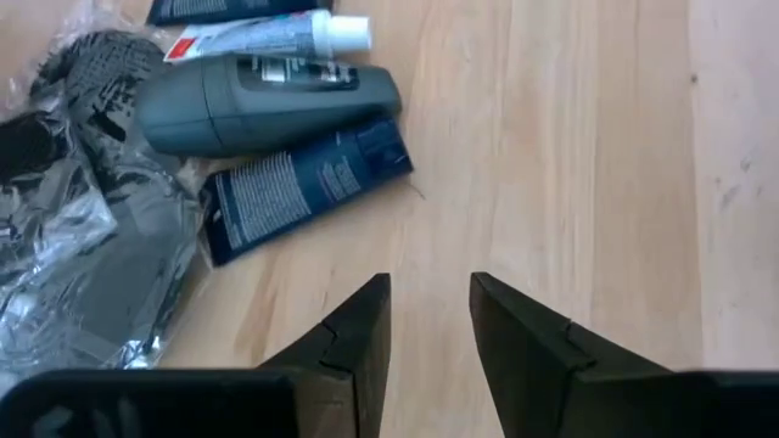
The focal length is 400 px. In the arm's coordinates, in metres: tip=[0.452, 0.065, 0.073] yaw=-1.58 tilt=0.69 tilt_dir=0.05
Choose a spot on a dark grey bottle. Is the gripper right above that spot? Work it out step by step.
Dark grey bottle: at (231, 105)
Spot straight below the gripper: (424, 313)
Gap right in the image ~ -0.076 m
Gap up in the image ~ 0.077 m
Image right, in the arm's axes = (cos(yaw), sin(yaw)) = (cos(-1.58), sin(-1.58)) = (-0.009, -1.000)
Image up, in the arm's axes = (-sin(yaw), cos(yaw)) = (1.000, -0.009)
Move = gap right * image right + gap up * image up = -0.076 * (-0.009, -1.000) + 0.077 * (1.000, -0.009) = (0.078, 0.075) m
Goal = tip + move = (0.452, 0.065) + (0.078, 0.075) = (0.530, 0.140) m
Distance to move = sqrt(0.078**2 + 0.075**2) = 0.108 m
Lined up (within 0.02 m)? 0.108 >= 0.02, so no
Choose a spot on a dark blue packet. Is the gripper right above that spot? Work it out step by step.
Dark blue packet: at (263, 196)
Spot straight below the gripper: (424, 313)
Gap right in the image ~ -0.071 m
Gap up in the image ~ 0.050 m
Image right, in the arm's axes = (cos(yaw), sin(yaw)) = (cos(-1.58), sin(-1.58)) = (-0.009, -1.000)
Image up, in the arm's axes = (-sin(yaw), cos(yaw)) = (1.000, -0.009)
Move = gap right * image right + gap up * image up = -0.071 * (-0.009, -1.000) + 0.050 * (1.000, -0.009) = (0.051, 0.071) m
Goal = tip + move = (0.452, 0.065) + (0.051, 0.071) = (0.503, 0.136) m
Distance to move = sqrt(0.051**2 + 0.071**2) = 0.087 m
Lined up (within 0.02 m)? 0.087 >= 0.02, so no
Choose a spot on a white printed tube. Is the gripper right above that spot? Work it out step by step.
White printed tube: at (312, 34)
Spot straight below the gripper: (424, 313)
Gap right in the image ~ -0.051 m
Gap up in the image ~ 0.130 m
Image right, in the arm's axes = (cos(yaw), sin(yaw)) = (cos(-1.58), sin(-1.58)) = (-0.009, -1.000)
Image up, in the arm's axes = (-sin(yaw), cos(yaw)) = (1.000, -0.009)
Move = gap right * image right + gap up * image up = -0.051 * (-0.009, -1.000) + 0.130 * (1.000, -0.009) = (0.130, 0.050) m
Goal = tip + move = (0.452, 0.065) + (0.130, 0.050) = (0.582, 0.115) m
Distance to move = sqrt(0.130**2 + 0.050**2) = 0.139 m
Lined up (within 0.02 m)? 0.139 >= 0.02, so no
